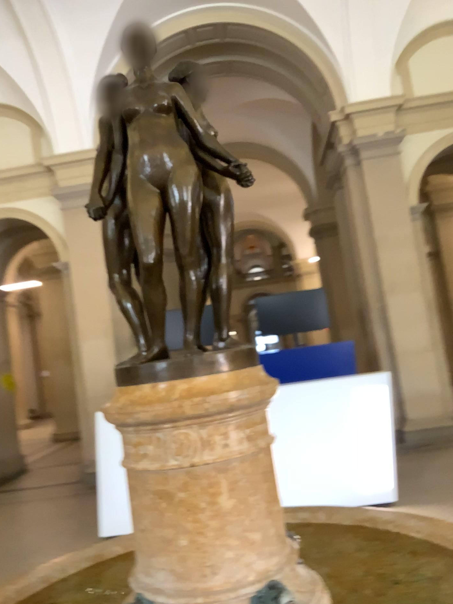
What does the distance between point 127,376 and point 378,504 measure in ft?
4.64

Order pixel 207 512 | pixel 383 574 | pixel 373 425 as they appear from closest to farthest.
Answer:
pixel 207 512 → pixel 383 574 → pixel 373 425

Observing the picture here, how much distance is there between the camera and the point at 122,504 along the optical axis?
7.35ft

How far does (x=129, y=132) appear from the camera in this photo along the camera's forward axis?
1507 mm

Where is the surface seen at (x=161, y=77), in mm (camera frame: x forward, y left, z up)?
(1583, 198, 682)

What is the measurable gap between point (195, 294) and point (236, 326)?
9.3 inches

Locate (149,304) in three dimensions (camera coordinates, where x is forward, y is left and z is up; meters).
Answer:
(1.45, 0.22, -0.01)

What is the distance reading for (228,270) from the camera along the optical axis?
1665 millimetres

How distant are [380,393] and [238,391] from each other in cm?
360

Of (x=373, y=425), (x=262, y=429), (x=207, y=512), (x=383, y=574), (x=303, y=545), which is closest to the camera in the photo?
(x=207, y=512)

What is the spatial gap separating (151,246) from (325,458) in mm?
3794

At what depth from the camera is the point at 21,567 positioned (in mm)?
2041

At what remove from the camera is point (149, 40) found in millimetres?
1505

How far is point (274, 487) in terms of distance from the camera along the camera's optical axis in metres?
1.51

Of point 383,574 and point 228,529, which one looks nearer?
point 228,529

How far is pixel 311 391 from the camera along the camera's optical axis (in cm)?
471

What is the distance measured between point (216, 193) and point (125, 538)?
159 centimetres

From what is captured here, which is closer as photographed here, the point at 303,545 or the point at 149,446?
the point at 149,446

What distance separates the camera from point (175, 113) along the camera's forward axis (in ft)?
4.99

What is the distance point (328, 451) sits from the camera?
4696mm

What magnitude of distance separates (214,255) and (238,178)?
25 cm

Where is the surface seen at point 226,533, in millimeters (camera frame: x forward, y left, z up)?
(1354, 0, -603)

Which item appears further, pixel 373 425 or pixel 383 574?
pixel 373 425
